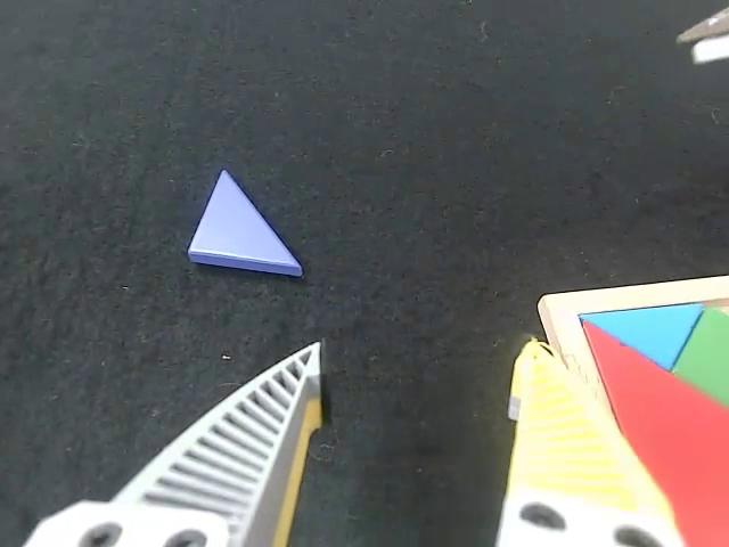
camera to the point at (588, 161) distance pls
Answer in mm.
232 mm

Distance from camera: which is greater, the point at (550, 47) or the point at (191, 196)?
The point at (550, 47)

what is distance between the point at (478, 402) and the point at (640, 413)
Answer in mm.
50 mm

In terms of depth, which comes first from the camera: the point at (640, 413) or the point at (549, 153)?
The point at (640, 413)

